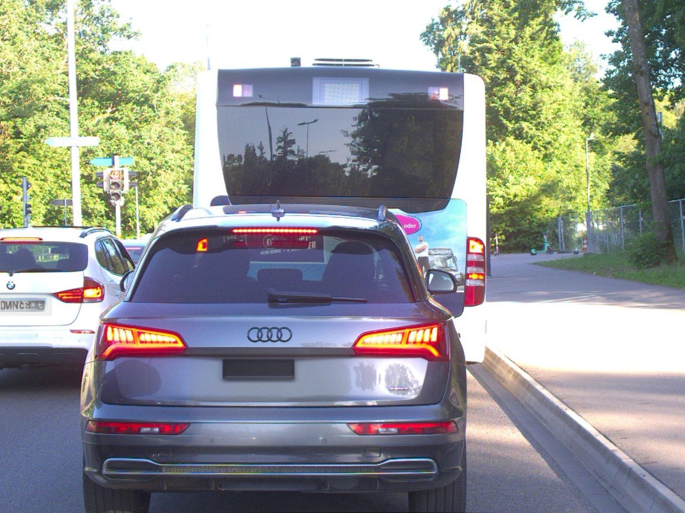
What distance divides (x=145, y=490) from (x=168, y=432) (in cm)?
29

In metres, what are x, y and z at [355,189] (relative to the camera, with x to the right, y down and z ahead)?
(0.11, -0.56, 12.35)

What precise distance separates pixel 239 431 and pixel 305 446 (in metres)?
0.30

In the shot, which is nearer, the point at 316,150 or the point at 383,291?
the point at 383,291

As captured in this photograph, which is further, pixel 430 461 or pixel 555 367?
pixel 555 367

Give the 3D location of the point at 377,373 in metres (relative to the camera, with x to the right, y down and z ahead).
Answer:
(0.16, 0.52, 6.62)

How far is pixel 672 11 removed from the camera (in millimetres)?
43736

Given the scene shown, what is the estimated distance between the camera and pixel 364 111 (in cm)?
1234

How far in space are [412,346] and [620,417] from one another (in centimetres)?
424

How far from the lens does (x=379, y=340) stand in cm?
661

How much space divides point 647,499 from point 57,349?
263 inches

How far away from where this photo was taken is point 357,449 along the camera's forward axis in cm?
655

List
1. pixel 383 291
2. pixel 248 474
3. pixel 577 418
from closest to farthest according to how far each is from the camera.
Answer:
1. pixel 248 474
2. pixel 383 291
3. pixel 577 418

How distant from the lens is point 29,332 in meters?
13.1

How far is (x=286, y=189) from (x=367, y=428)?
19.8 ft

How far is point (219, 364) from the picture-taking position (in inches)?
259

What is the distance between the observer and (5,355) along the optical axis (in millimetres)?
13036

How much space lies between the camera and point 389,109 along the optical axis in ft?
40.5

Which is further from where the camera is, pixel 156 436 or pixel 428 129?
pixel 428 129

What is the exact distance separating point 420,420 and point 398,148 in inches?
237

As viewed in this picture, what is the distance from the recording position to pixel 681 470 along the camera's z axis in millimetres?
8256

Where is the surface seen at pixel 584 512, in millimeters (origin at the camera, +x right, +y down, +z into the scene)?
(1325, 1398, 8031)

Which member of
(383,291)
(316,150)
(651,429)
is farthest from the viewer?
(316,150)
